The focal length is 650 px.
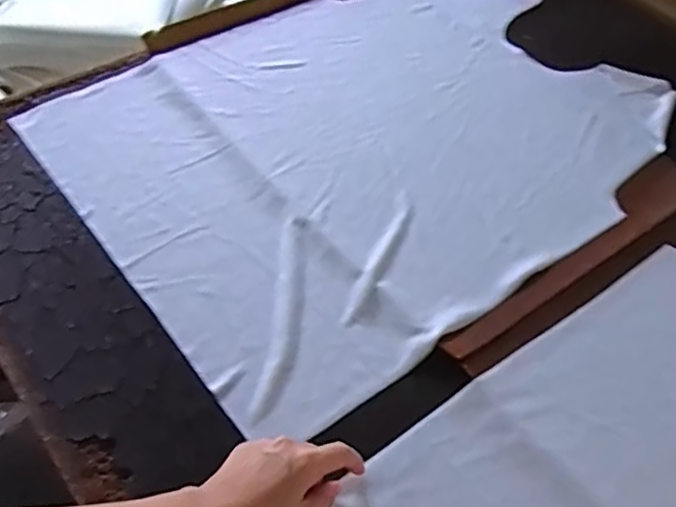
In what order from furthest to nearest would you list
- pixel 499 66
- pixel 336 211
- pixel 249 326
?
pixel 499 66
pixel 336 211
pixel 249 326

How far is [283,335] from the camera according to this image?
0.61 metres

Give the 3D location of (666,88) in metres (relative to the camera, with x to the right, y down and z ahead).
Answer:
(0.436, -0.217, 0.910)

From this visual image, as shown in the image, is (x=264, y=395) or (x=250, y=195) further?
(x=250, y=195)

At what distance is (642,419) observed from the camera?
22.73 inches

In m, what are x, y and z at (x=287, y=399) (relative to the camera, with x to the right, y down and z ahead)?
(-0.047, 0.133, 0.572)

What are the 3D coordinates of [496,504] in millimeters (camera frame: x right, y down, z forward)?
(130, 209, 526)

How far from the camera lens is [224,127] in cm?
80.3

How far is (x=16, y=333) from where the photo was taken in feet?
1.96

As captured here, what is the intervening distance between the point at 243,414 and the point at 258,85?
47.4cm

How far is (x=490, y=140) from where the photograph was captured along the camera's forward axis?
82.2 cm

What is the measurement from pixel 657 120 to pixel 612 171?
0.13 meters

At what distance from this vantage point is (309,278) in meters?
0.66

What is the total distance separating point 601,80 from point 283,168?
471mm

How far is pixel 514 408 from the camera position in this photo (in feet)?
1.89

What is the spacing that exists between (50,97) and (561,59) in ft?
2.28

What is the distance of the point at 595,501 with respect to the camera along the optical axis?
1.726ft

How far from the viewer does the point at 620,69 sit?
94.4cm

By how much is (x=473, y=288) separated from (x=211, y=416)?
290 millimetres

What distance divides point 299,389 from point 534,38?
660mm

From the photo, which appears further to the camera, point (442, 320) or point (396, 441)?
point (442, 320)

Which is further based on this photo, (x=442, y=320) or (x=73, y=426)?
(x=442, y=320)

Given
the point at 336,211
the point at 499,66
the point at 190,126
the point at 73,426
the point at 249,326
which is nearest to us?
the point at 73,426
